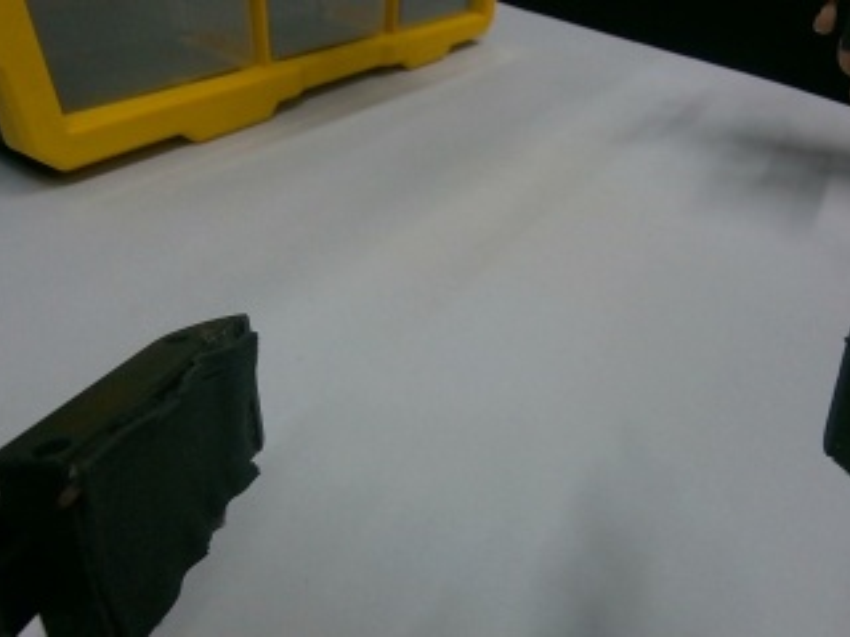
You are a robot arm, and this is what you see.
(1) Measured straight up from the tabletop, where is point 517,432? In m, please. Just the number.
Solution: 0.000
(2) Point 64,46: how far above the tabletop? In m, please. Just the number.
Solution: 0.052
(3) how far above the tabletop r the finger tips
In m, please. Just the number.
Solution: 0.069
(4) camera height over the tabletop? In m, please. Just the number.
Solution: 0.146
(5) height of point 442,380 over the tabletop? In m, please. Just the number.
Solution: 0.000
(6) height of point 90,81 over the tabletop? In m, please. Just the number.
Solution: 0.036
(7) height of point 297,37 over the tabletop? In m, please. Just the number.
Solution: 0.034
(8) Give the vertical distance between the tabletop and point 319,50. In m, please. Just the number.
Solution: 0.024
